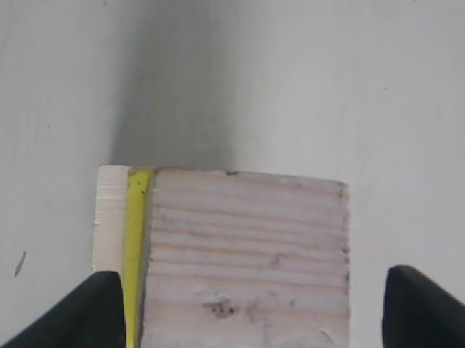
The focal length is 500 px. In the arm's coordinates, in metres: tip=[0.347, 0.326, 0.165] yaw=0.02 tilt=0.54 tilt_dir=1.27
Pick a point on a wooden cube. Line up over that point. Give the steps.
Wooden cube: at (245, 269)
Where the gripper would land: (254, 307)
Offset right in the image ≈ -0.003 m
Offset up in the image ≈ 0.009 m
Image right, in the arm's axes = (cos(yaw), sin(yaw)) = (cos(0.02), sin(0.02)) = (1.000, 0.020)
Image up, in the arm's axes = (-sin(yaw), cos(yaw)) = (-0.020, 1.000)
Move = offset right × image right + offset up × image up = -0.003 × (1.000, 0.020) + 0.009 × (-0.020, 1.000) = (-0.003, 0.009) m
Goal = tip + move = (0.347, 0.326) + (-0.003, 0.009) = (0.344, 0.335) m
Length of the move = √((-0.003)² + 0.009²) = 0.009 m
Already lined up (within 0.02 m)? 0.009 < 0.02, so yes
